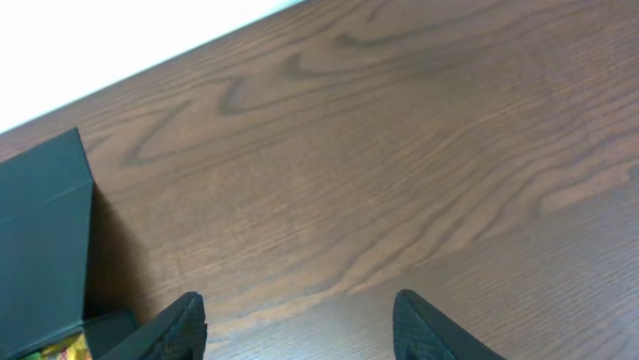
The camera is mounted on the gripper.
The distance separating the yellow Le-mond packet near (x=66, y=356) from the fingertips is 39.4 centimetres.
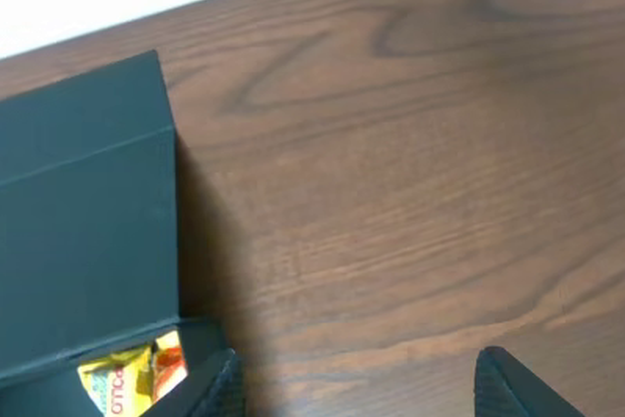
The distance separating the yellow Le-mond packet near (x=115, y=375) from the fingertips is 32.8 centimetres.
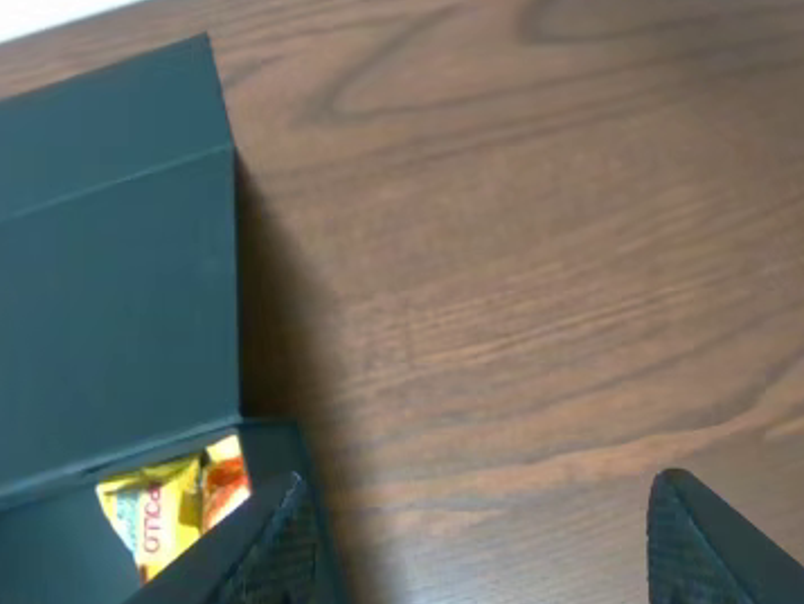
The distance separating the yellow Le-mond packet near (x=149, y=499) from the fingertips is 32.5 centimetres.
